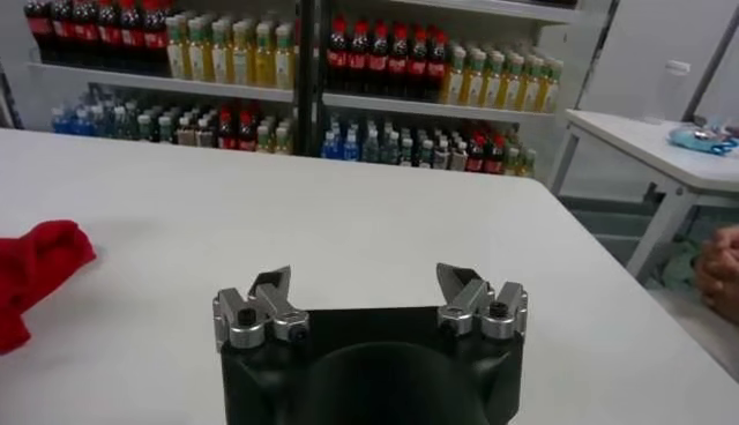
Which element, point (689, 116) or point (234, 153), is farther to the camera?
point (689, 116)

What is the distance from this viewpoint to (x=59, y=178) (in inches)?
20.39

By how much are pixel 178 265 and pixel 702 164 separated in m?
1.12

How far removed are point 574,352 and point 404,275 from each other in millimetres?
179

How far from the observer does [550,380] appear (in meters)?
0.32

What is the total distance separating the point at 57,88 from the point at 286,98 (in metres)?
0.88

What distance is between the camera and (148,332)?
32.1cm

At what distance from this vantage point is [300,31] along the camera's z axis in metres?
1.19

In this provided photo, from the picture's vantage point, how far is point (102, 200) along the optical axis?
485mm

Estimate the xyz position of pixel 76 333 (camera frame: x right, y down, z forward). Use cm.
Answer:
(-24.4, 9.6, 31.2)

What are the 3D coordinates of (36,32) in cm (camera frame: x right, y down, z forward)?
(-110.4, -60.1, 124.6)

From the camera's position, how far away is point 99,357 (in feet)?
0.97

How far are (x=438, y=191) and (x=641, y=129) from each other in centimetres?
93.4

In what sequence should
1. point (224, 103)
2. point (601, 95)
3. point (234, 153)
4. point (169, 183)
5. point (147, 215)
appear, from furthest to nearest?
1. point (601, 95)
2. point (224, 103)
3. point (234, 153)
4. point (169, 183)
5. point (147, 215)

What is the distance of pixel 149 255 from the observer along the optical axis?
15.90 inches

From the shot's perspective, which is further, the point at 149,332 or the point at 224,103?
the point at 224,103

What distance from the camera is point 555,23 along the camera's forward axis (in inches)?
59.93

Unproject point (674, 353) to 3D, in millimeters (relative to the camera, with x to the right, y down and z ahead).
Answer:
(288, 131, 363)

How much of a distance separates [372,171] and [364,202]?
112 millimetres

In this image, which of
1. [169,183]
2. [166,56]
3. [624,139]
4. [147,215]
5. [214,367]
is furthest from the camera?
[166,56]

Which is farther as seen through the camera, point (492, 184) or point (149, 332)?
point (492, 184)

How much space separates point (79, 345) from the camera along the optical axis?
30.3 cm

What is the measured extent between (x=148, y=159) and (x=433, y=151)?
1.08 metres
